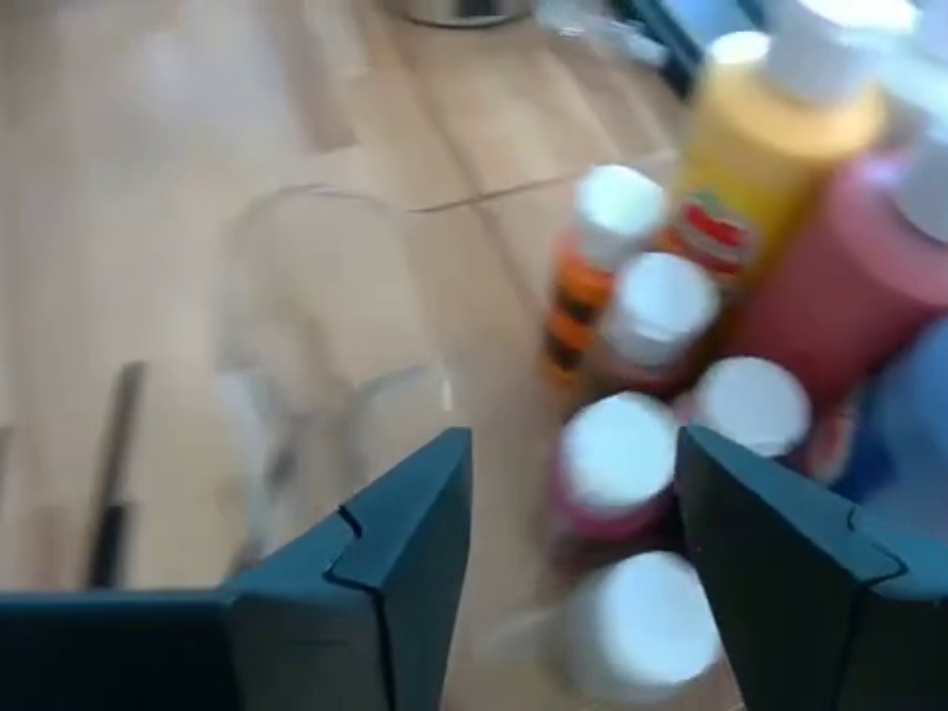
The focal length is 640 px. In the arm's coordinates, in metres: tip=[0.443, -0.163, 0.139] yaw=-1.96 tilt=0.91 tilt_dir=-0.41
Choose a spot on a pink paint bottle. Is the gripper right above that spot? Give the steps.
Pink paint bottle: at (907, 253)
Where the gripper would land: (544, 610)
Error right in the picture ≈ 0.075 m
Error up in the picture ≈ 0.052 m
Picture right, in the arm's axes = (cos(yaw), sin(yaw)) = (cos(-1.96), sin(-1.96)) = (-0.379, -0.925)
Picture up, in the arm's axes = (-sin(yaw), cos(yaw)) = (0.925, -0.379)
Move = error right · picture right + error up · picture up = 0.075 · (-0.379, -0.925) + 0.052 · (0.925, -0.379) = (0.020, -0.089) m
New position = tip + move = (0.443, -0.163) + (0.020, -0.089) = (0.463, -0.252) m
Length of the move = √(0.020² + (-0.089)²) = 0.091 m
Lined up (within 0.02 m)? 0.091 ≥ 0.02, so no
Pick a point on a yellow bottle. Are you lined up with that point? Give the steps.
Yellow bottle: at (789, 117)
Where the gripper would land: (544, 610)
Error right in the picture ≈ 0.055 m
Error up in the picture ≈ 0.094 m
Picture right, in the arm's axes = (cos(yaw), sin(yaw)) = (cos(-1.96), sin(-1.96)) = (-0.379, -0.925)
Picture up, in the arm's axes = (-sin(yaw), cos(yaw)) = (0.925, -0.379)
Move = error right · picture right + error up · picture up = 0.055 · (-0.379, -0.925) + 0.094 · (0.925, -0.379) = (0.066, -0.087) m
New position = tip + move = (0.443, -0.163) + (0.066, -0.087) = (0.509, -0.250) m
Length of the move = √(0.066² + (-0.087)²) = 0.109 m
Lined up (within 0.02 m)? 0.109 ≥ 0.02, so no
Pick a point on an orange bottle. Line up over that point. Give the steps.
Orange bottle: at (621, 204)
Where the gripper would land: (544, 610)
Error right in the picture ≈ 0.019 m
Error up in the picture ≈ 0.099 m
Picture right, in the arm's axes = (cos(yaw), sin(yaw)) = (cos(-1.96), sin(-1.96)) = (-0.379, -0.925)
Picture up, in the arm's axes = (-sin(yaw), cos(yaw)) = (0.925, -0.379)
Move = error right · picture right + error up · picture up = 0.019 · (-0.379, -0.925) + 0.099 · (0.925, -0.379) = (0.084, -0.055) m
New position = tip + move = (0.443, -0.163) + (0.084, -0.055) = (0.527, -0.218) m
Length of the move = √(0.084² + (-0.055)²) = 0.100 m
Lined up before moving (within 0.02 m)? 0.100 ≥ 0.02, so no
